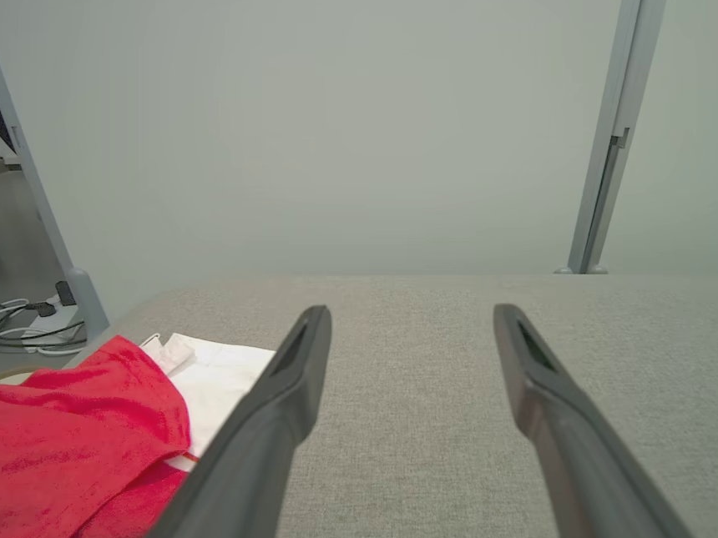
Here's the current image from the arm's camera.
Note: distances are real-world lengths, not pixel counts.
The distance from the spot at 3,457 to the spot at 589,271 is 86 centimetres.
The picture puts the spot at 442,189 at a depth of 73 centimetres.
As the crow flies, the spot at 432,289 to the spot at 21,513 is 36 centimetres.
